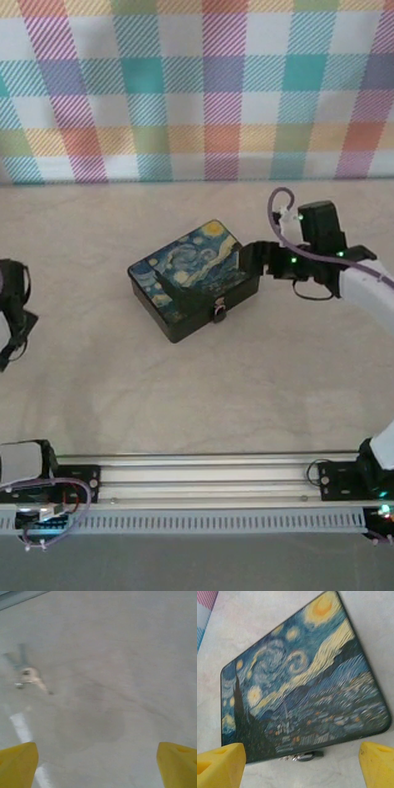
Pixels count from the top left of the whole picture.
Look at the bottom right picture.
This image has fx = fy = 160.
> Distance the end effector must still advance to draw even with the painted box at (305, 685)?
4.0 inches
